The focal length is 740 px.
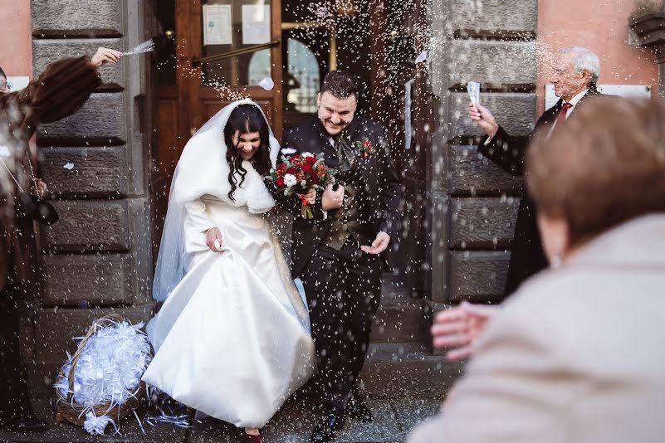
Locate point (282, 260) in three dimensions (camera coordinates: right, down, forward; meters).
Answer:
(-0.31, 0.24, 4.67)

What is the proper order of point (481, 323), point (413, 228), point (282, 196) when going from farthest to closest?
point (413, 228), point (282, 196), point (481, 323)

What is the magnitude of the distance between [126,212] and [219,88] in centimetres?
153

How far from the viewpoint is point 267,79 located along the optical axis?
19.4 feet

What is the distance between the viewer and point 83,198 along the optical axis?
5.07 m

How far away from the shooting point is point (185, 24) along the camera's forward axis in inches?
236

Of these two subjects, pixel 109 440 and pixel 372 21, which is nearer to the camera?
pixel 109 440

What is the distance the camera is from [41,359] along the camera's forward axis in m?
5.09

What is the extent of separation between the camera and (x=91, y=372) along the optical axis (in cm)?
444

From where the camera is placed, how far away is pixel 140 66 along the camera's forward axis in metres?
5.13

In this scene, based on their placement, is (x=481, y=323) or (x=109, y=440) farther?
(x=109, y=440)

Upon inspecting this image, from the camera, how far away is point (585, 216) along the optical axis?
3.92 feet

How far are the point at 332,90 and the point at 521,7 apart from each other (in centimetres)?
173

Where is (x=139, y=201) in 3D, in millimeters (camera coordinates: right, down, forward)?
(-1330, -140, 5111)

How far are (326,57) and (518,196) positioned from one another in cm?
344

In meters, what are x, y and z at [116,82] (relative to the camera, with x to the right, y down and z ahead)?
(-1.46, -0.94, 5.00)

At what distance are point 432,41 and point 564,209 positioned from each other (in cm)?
409

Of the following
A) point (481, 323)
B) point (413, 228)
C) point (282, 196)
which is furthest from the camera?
point (413, 228)

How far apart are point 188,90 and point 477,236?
2.63 m

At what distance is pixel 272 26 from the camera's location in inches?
241

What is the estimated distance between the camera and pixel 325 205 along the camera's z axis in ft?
13.8

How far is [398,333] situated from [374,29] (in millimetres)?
2587
